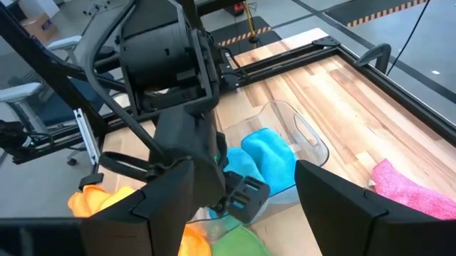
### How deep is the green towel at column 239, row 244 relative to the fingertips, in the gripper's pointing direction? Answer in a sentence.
Looking down the gripper's axis, the fingertips are behind the green towel at column 239, row 244 by 190mm.

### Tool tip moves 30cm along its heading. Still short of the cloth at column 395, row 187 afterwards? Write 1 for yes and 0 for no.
0

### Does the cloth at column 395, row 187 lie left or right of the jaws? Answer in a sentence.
Horizontally, the cloth at column 395, row 187 is offset from the gripper to the right.

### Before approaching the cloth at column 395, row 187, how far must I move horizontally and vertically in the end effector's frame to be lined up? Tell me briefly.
Shift 266mm to the right and 163mm down.

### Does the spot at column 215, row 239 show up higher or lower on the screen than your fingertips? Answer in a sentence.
The spot at column 215, row 239 is lower in the picture.

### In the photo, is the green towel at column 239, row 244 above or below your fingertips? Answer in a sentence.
In the photo, the green towel at column 239, row 244 is below the fingertips.

